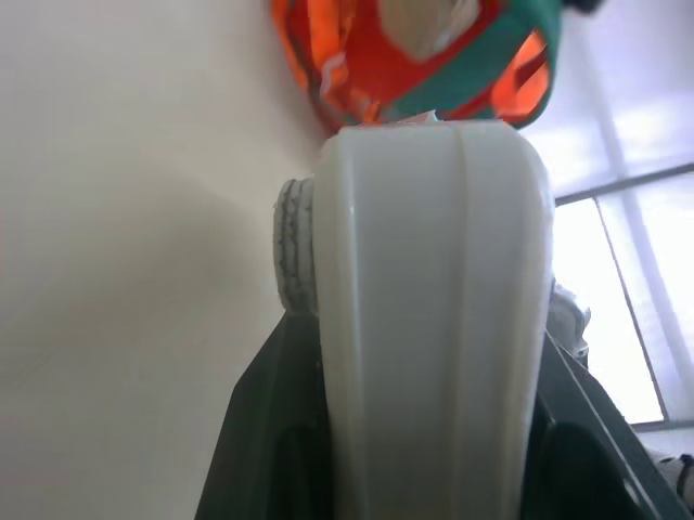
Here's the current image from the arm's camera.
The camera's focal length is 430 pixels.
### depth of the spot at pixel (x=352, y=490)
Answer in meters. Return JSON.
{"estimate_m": 0.061}

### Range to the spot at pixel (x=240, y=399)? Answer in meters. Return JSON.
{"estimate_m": 0.062}

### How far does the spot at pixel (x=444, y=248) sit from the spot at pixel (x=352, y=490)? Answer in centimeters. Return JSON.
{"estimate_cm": 3.7}

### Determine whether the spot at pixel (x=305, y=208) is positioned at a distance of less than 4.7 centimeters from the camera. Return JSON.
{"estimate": false}

